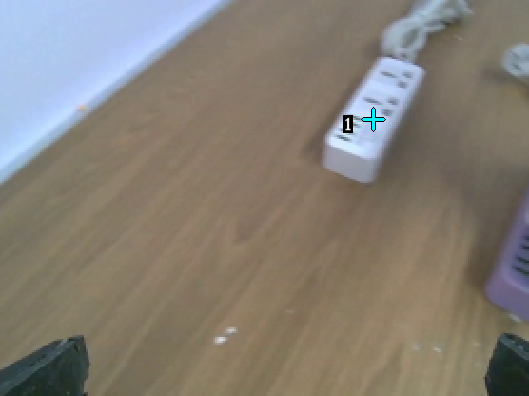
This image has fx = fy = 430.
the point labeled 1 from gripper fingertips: 34.1 cm
